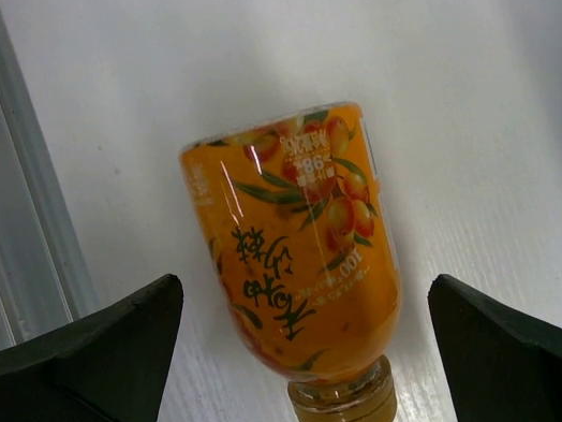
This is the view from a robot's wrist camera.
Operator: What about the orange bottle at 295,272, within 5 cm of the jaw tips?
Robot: Yes
